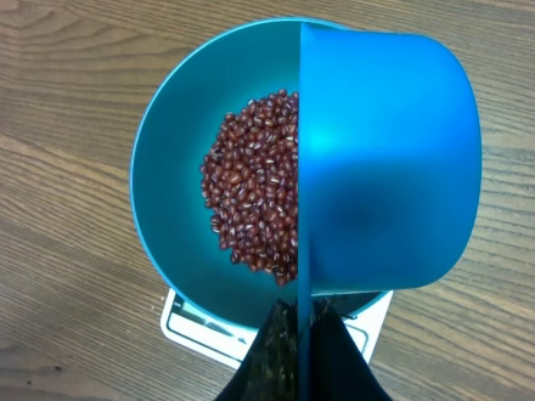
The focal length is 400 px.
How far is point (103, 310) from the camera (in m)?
0.31
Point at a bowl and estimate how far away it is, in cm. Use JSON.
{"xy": [172, 170], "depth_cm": 24.7}
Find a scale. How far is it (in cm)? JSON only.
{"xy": [190, 322], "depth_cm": 28.8}
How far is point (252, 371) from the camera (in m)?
0.06
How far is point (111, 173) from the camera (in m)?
0.33
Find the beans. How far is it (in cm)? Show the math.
Pixel: (251, 188)
Endpoints: (249, 101), (249, 269)
Size in the image = 269 − 101 = 168 px
Actual size ≈ 11.1 cm
Depth = focal length × actual size ÷ size in the image = 400 × 11.1 ÷ 168 = 26.4 cm
